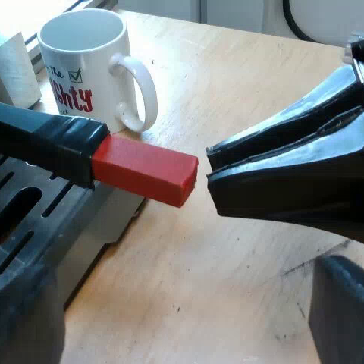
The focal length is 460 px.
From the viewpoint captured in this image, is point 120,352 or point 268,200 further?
point 120,352

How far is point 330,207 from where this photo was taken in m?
0.18

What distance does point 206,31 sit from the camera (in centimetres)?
60.0

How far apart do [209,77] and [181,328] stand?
307 mm

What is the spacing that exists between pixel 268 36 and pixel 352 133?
1.474 feet

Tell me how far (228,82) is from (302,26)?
3.012 ft

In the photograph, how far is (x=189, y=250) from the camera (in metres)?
0.36

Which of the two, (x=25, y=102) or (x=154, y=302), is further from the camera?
(x=25, y=102)

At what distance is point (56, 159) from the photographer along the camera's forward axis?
21.5 centimetres

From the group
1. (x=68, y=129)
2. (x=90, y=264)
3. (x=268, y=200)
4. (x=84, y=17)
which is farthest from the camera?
(x=84, y=17)

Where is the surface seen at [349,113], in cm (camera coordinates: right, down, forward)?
(6.7, -2.7, 18.6)

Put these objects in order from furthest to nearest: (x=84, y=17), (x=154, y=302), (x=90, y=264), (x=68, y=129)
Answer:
(x=84, y=17)
(x=90, y=264)
(x=154, y=302)
(x=68, y=129)

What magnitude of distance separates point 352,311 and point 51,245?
23.4 centimetres

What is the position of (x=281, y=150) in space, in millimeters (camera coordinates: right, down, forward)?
(41, -13, 189)

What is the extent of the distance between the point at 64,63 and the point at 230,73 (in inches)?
8.06

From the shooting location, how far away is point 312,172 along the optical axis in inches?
6.86

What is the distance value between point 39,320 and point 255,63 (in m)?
0.49

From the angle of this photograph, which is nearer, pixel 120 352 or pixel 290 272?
pixel 120 352

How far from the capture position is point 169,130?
0.46m

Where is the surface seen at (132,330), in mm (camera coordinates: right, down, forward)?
(-34, 101, 312)

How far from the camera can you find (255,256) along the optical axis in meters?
0.35

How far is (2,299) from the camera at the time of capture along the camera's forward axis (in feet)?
0.31

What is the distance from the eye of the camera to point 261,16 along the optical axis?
1.24 metres
